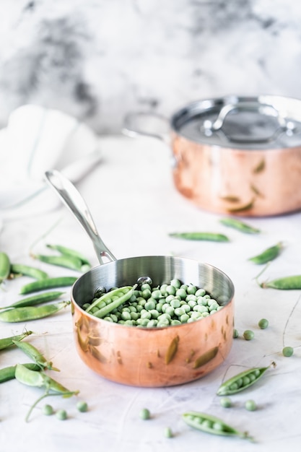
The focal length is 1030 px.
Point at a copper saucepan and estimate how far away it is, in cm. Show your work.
Pixel: (138, 341)
Edges: (45, 175), (203, 374)
Size in the image = √((203 − 45)² + (374 − 175)²) = 254 px
Real size ≈ 22.6 cm
Depth = focal length × real size ÷ size in the image = 1030 × 22.6 ÷ 254 = 91.6 cm
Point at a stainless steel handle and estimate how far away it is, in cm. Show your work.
Pixel: (79, 211)
Edges: (53, 170), (110, 261)
Size in the image = √((110 − 53)² + (261 − 170)²) = 107 px
Real size ≈ 11.9 cm
Depth = focal length × real size ÷ size in the image = 1030 × 11.9 ÷ 107 = 114.6 cm
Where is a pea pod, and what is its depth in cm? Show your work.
Pixel: (211, 424)
Edges: (182, 415), (252, 438)
Size in the image = √((252 − 182)² + (438 − 415)²) = 74 px
Real size ≈ 6.2 cm
Depth = focal length × real size ÷ size in the image = 1030 × 6.2 ÷ 74 = 86.3 cm
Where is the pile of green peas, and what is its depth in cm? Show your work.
Pixel: (160, 305)
Edges: (84, 308), (218, 302)
Size in the image = √((218 − 84)² + (308 − 302)²) = 134 px
Real size ≈ 12.8 cm
Depth = focal length × real size ÷ size in the image = 1030 × 12.8 ÷ 134 = 98.4 cm
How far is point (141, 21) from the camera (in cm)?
149.7
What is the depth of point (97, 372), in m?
0.927
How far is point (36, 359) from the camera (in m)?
0.962
